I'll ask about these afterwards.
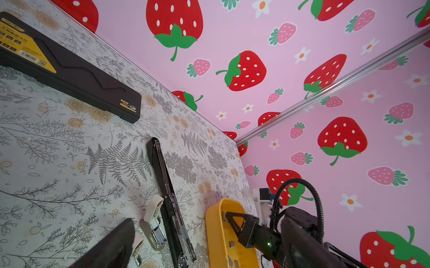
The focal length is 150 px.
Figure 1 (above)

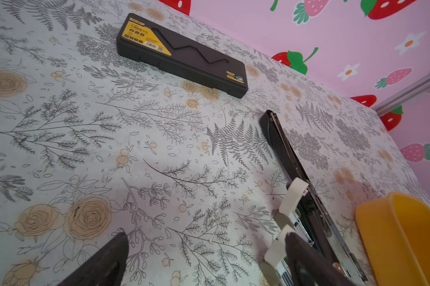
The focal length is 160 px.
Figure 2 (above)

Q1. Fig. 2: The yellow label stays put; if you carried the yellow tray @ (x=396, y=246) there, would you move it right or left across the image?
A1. Left

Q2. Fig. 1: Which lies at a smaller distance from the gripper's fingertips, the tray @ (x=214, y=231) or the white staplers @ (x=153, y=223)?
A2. The white staplers

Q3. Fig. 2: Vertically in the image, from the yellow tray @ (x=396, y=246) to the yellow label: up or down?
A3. Up

